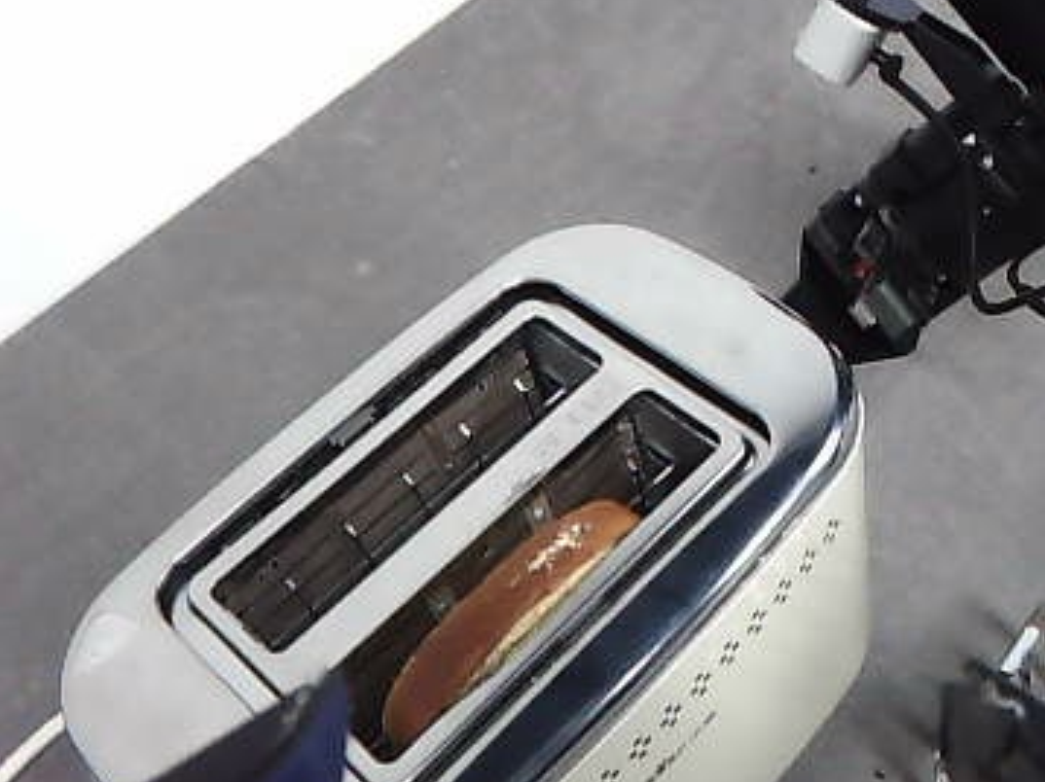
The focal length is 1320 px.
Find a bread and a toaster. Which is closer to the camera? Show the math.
Bread: pixel (483, 631), depth ≈ 38.6 cm
Toaster: pixel (605, 369), depth ≈ 43.6 cm
Comparison: 38.6 < 43.6
Closer to the camera: bread
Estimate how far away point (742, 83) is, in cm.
78.2
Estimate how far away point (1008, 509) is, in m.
0.587
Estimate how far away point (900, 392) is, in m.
0.634
